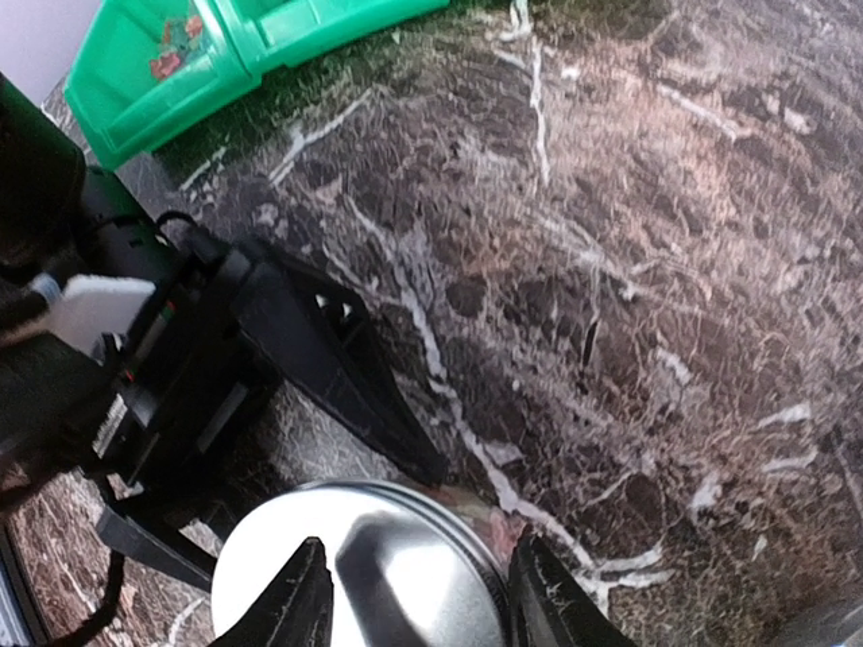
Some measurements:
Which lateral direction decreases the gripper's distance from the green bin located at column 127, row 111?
left
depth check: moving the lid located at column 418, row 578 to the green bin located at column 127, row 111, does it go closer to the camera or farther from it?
farther
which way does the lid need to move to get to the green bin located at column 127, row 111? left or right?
left
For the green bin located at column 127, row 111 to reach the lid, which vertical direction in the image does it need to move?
down
